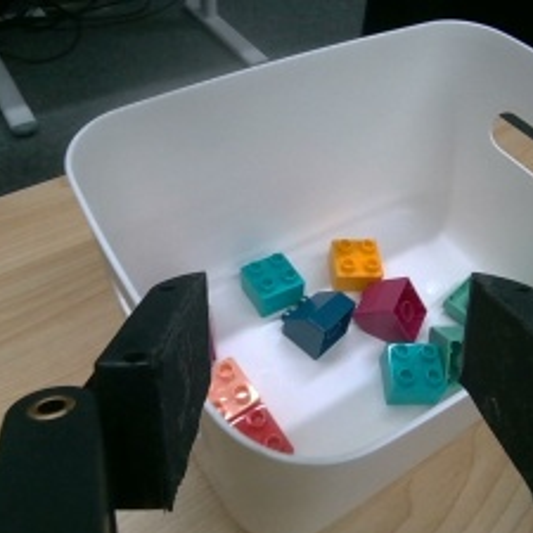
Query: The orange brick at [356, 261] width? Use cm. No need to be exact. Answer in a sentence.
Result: From the image, the width of the orange brick at [356, 261] is estimated at 3 centimeters.
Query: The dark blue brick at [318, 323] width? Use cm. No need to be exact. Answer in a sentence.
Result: From the image, the width of the dark blue brick at [318, 323] is estimated at 4 centimeters.
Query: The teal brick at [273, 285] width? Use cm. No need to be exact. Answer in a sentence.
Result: From the image, the width of the teal brick at [273, 285] is estimated at 4 centimeters.
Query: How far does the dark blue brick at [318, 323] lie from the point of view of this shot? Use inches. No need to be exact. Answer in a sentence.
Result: The range from the camera to the dark blue brick at [318, 323] is 12 inches.
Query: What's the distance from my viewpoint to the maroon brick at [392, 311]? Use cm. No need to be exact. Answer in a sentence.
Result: Looking through the camera, the maroon brick at [392, 311] is about 31 centimeters away.
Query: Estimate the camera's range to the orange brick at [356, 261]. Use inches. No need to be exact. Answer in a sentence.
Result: The orange brick at [356, 261] has a depth from the camera of 14 inches.
